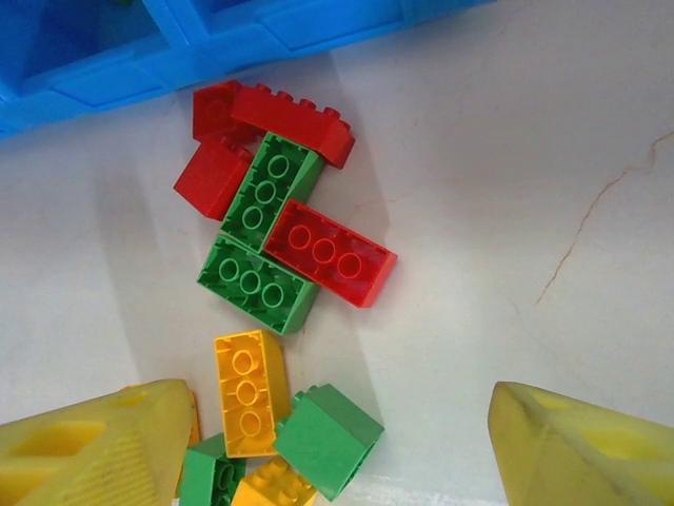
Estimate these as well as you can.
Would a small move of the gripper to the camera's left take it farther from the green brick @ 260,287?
no
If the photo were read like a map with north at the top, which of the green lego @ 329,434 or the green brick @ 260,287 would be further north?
the green brick
